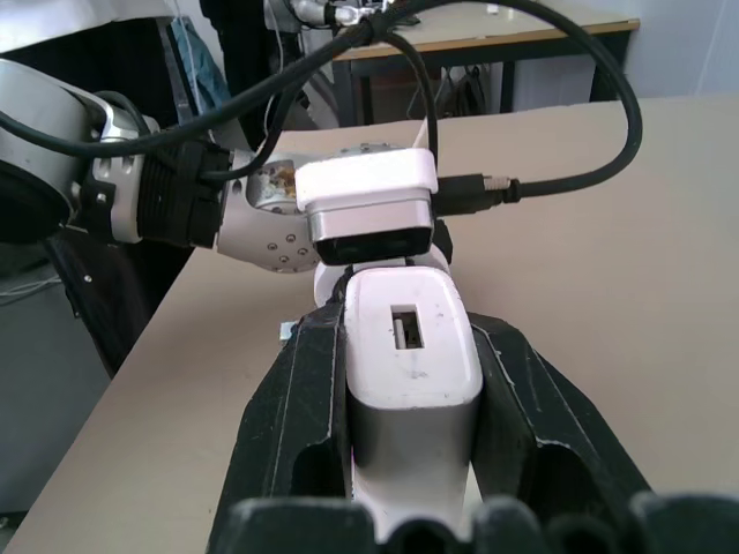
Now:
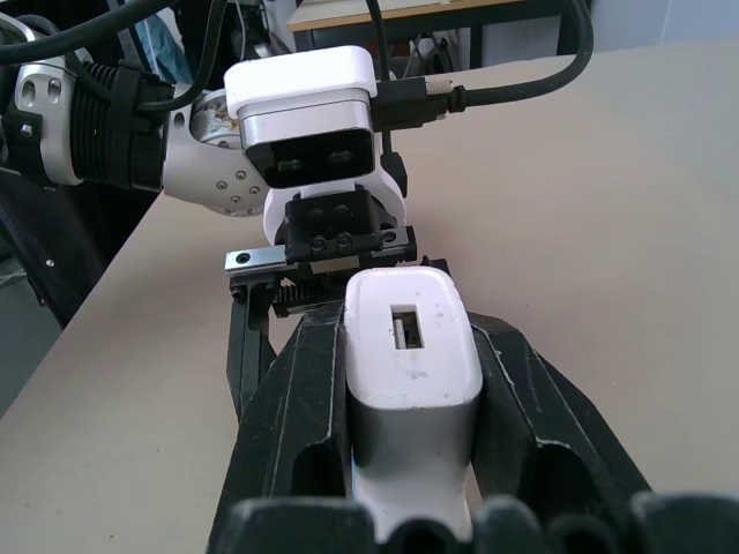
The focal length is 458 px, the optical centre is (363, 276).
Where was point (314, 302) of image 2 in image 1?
hidden
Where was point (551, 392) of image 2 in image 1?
on the gripper
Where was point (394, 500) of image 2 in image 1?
moved
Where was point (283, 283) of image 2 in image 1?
hidden
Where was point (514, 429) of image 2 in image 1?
on the gripper
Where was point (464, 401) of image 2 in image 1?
on the gripper
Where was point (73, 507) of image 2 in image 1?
out of view
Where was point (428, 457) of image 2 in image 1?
on the gripper
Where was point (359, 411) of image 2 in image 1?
on the gripper
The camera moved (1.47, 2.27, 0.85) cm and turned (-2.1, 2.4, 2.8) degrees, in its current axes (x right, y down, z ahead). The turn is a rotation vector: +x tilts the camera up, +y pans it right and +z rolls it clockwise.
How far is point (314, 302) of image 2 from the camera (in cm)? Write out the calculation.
Same point in image 1: hidden, so can't triangulate
Depth by eye ≈ 19.3 cm
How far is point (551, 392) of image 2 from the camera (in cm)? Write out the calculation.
Same point in image 1: it moves with the camera, so can't triangulate
Depth by eye ≈ 6.5 cm
